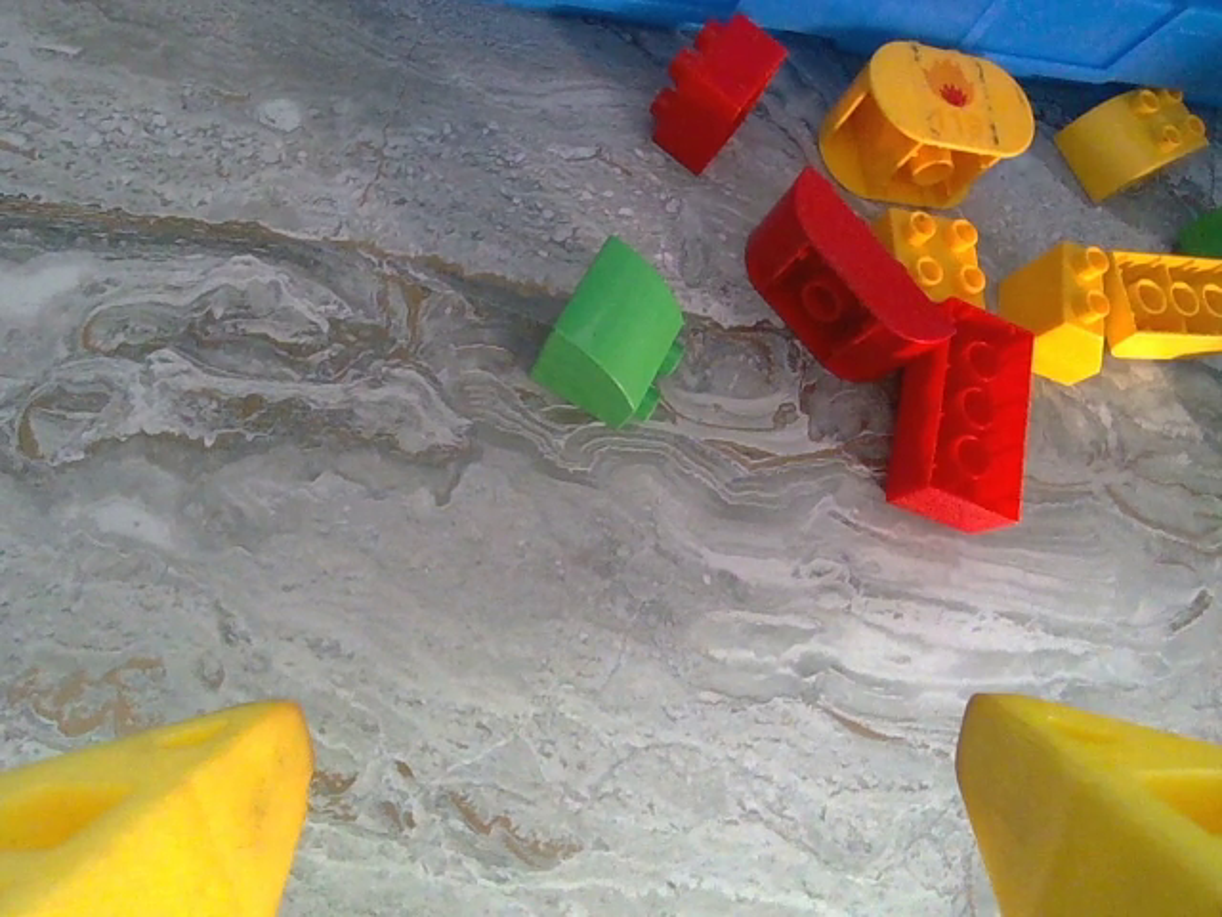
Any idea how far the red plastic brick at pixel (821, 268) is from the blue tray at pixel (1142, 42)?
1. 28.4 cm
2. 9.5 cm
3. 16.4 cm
3. 16.4 cm
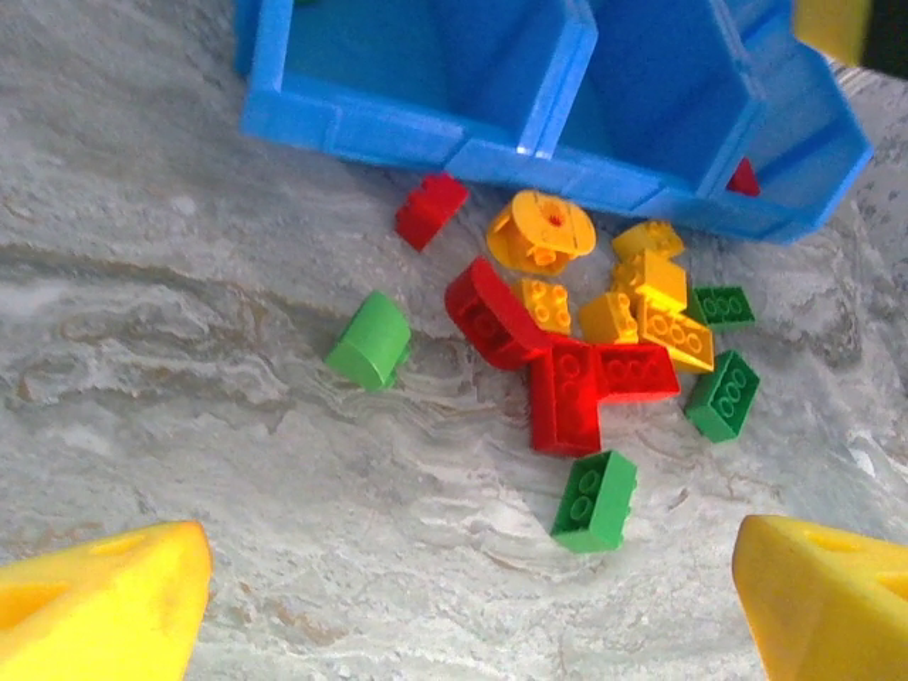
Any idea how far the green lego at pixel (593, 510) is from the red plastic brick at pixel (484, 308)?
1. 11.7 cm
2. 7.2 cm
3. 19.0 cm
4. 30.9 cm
1. 11.7 cm
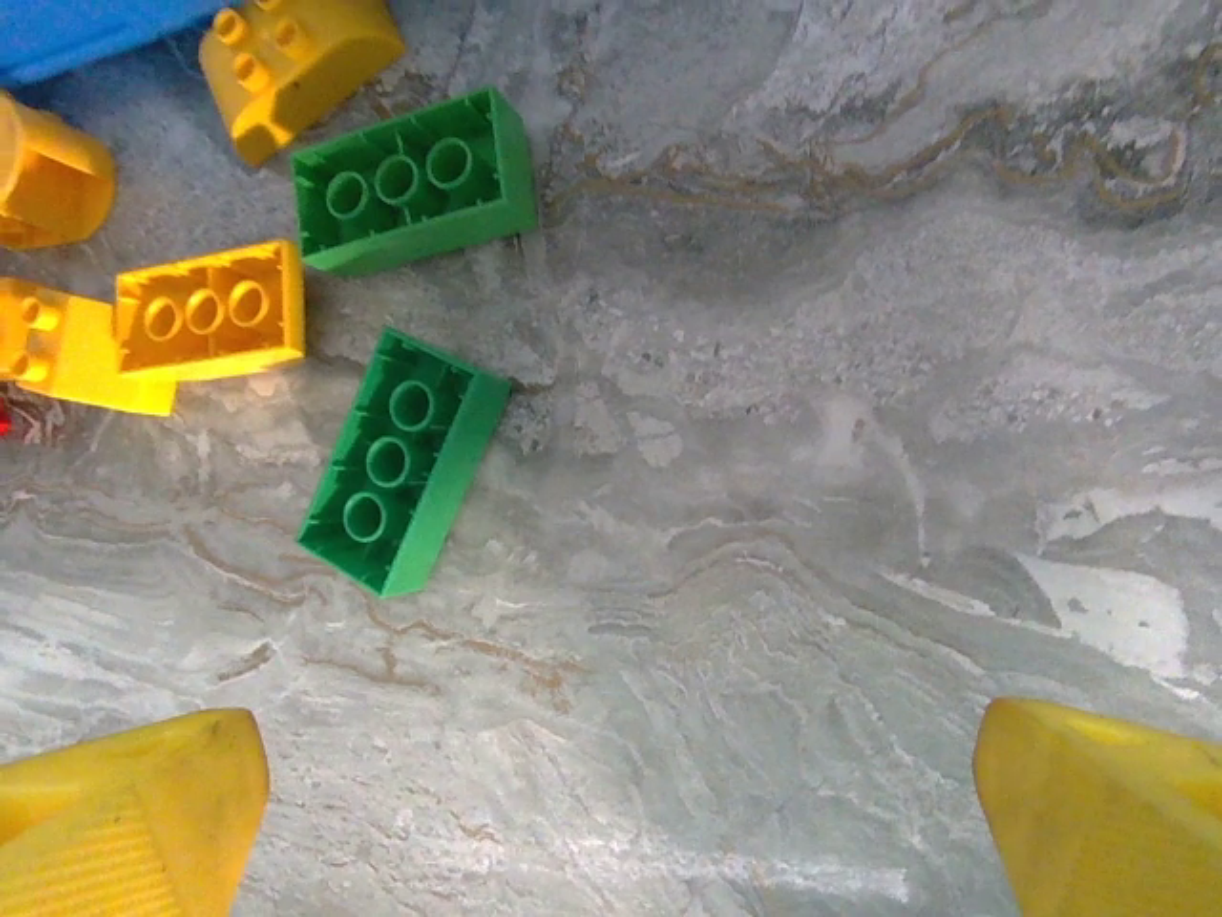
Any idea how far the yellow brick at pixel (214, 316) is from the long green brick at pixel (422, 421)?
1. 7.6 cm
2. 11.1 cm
1. 7.6 cm
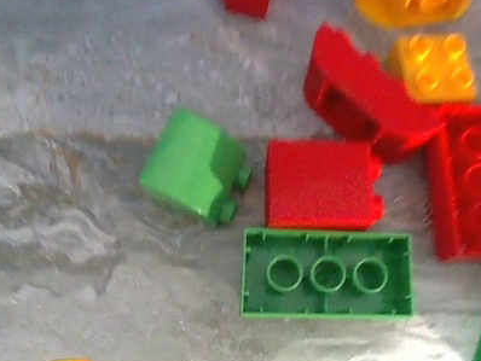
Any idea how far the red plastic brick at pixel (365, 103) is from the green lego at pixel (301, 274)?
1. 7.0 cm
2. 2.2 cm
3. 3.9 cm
1. 7.0 cm
